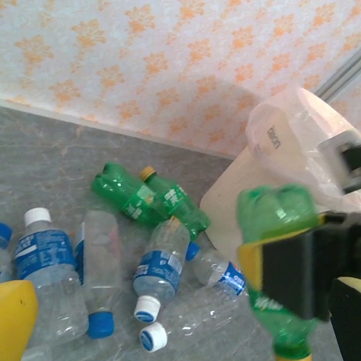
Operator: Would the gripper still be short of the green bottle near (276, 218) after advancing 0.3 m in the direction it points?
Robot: No
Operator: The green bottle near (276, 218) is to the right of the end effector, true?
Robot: Yes
